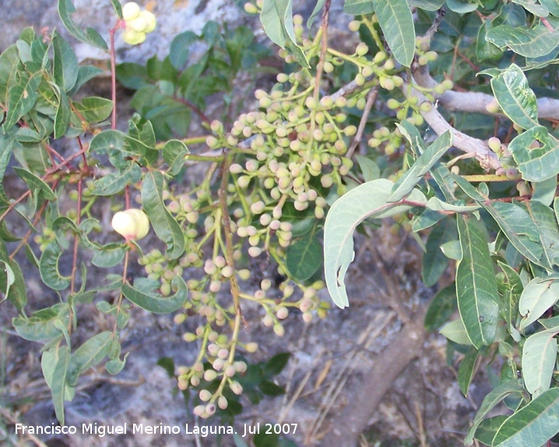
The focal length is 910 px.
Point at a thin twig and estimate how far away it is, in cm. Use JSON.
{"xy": [363, 121], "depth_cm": 53.4}
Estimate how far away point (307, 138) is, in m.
0.462
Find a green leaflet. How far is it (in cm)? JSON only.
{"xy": [476, 285], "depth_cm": 38.9}
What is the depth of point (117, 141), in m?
0.429
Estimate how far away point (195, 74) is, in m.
0.654
